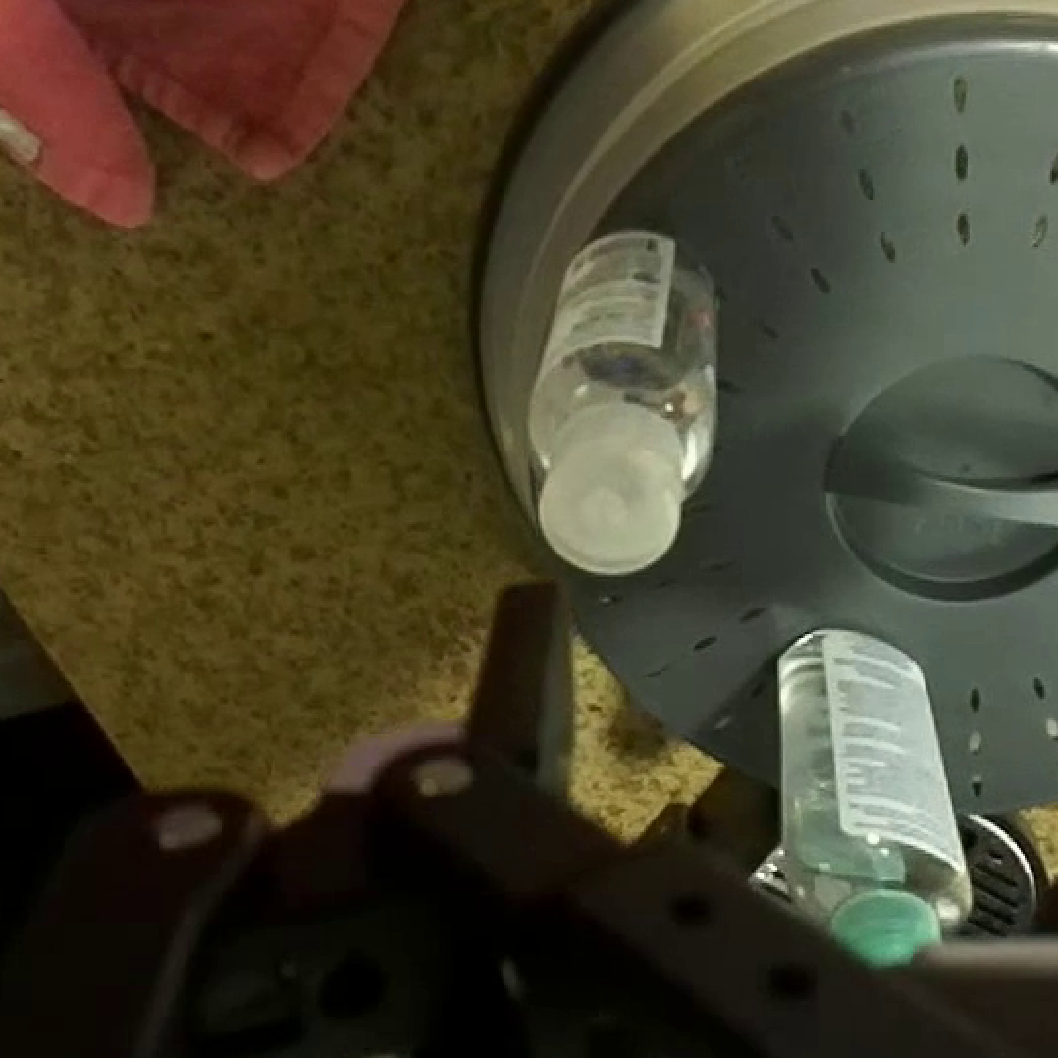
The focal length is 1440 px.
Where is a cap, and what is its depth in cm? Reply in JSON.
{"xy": [609, 495], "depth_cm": 24.0}
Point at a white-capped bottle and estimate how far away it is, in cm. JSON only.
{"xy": [627, 373], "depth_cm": 25.6}
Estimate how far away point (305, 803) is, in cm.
50.2
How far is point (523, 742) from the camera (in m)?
0.125
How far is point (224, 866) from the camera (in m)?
0.102
